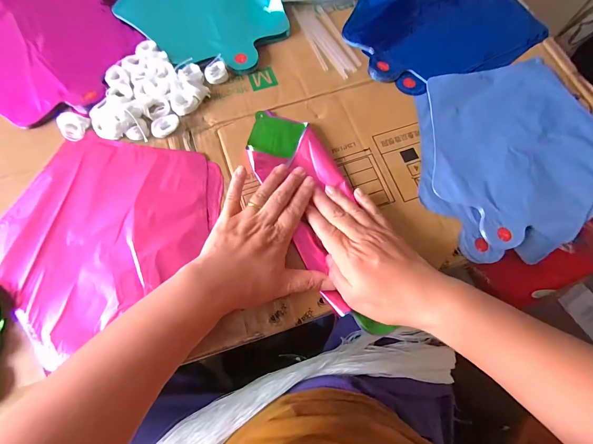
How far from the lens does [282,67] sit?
1.313 ft

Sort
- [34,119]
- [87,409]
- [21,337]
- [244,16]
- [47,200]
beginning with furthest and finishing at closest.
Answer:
[244,16]
[34,119]
[47,200]
[21,337]
[87,409]

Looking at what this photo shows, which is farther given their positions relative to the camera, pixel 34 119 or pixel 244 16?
pixel 244 16

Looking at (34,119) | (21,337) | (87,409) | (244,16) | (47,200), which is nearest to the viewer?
(87,409)

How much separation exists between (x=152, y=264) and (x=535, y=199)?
1.379 ft

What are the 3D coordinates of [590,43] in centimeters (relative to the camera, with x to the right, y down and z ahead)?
(156.1, -94.9, 161.0)

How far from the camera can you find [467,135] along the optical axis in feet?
1.196

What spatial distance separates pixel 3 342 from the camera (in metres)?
0.286

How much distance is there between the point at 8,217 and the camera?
0.326 m

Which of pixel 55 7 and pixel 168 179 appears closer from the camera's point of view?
pixel 168 179

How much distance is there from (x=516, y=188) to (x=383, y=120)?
0.168m

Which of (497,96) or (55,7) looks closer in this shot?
(497,96)

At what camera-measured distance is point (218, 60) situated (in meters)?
0.388

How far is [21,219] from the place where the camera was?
32.5 cm

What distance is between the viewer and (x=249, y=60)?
15.49 inches

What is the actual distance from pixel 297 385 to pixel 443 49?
501 millimetres

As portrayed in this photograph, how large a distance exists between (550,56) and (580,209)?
22.7 centimetres

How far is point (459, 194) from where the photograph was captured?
33.9cm

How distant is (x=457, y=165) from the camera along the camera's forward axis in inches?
13.74

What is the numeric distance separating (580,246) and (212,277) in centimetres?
71.0

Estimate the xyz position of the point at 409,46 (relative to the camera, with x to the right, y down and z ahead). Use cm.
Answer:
(15.5, -24.0, 41.3)

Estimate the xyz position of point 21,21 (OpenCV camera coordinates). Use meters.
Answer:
(-0.389, -0.283, 0.429)

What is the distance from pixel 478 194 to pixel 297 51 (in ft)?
0.960
